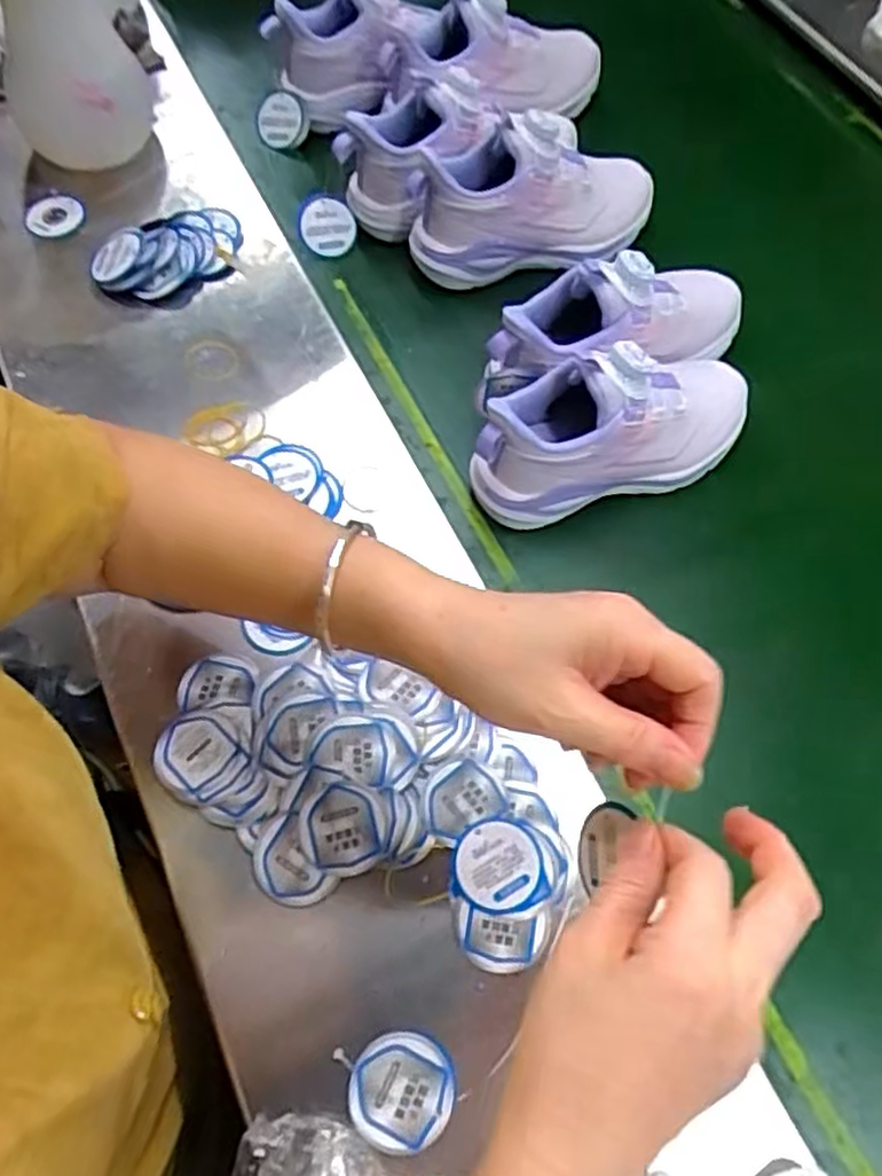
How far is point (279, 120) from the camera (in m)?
0.697
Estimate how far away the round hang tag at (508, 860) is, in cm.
43.4
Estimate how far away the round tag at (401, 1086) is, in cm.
38.9
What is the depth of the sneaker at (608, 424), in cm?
53.8
